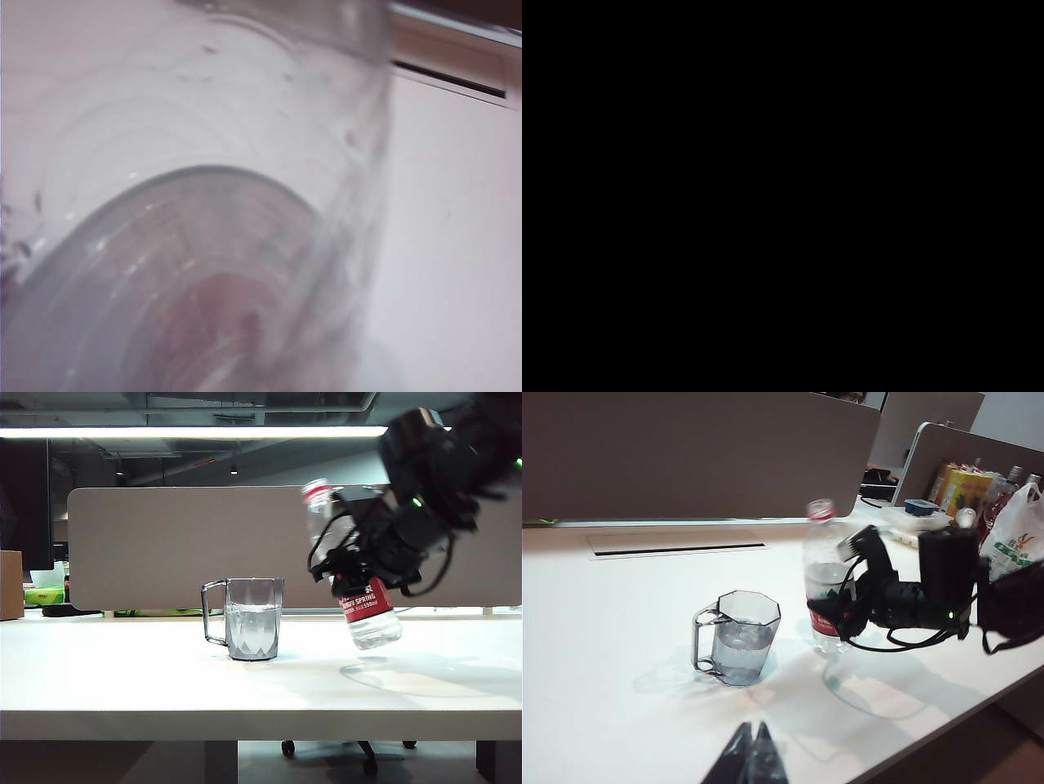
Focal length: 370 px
(1) Is the mug at [738, 637] nearer than 750 millimetres to the camera or not?
Solution: Yes
(2) Between the point at [996, 468] and the white plastic bag at [1022, 534], which is nearer the lens?
Solution: The white plastic bag at [1022, 534]
(3) Tell me how far into the scene the point at [539, 679] sits, measured from the camera. In millimeters, please. Spell it out.
Solution: Four hundred twenty-five millimetres
(4) What is the Euclidean distance between the mug at [738, 637] and the white plastic bag at [1022, 534], in millimeters? Spell it out.
Solution: Eight hundred fifty-two millimetres
(5) The point at [662, 596] is it farther from camera than the point at [817, 618]?
Solution: Yes
(6) Estimate how far from the lens the point at [866, 660] is. In millimeters, please. Spell it out.
Solution: Five hundred ninety millimetres
(7) Depth of the point at [680, 618] from the viewer, in millimeters? Spell it out.
Solution: Five hundred eighty-six millimetres
